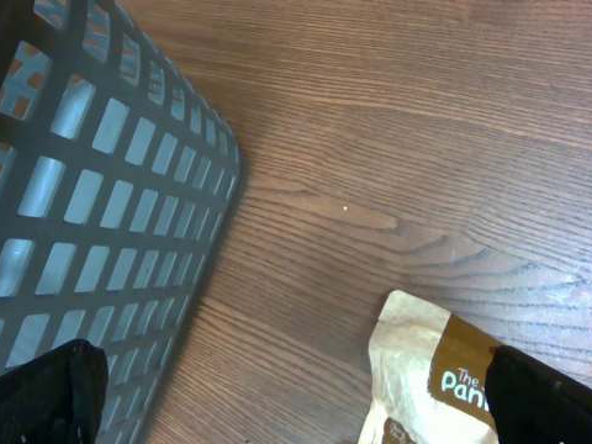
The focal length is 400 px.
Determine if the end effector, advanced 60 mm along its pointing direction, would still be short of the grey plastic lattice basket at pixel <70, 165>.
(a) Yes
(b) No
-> a
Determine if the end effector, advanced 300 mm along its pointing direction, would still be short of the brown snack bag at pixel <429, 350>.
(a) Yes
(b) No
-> b
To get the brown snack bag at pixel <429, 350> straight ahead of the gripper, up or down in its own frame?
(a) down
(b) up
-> a
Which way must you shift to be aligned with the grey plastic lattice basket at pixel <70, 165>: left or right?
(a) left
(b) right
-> a
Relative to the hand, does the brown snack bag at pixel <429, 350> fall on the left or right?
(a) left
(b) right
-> b
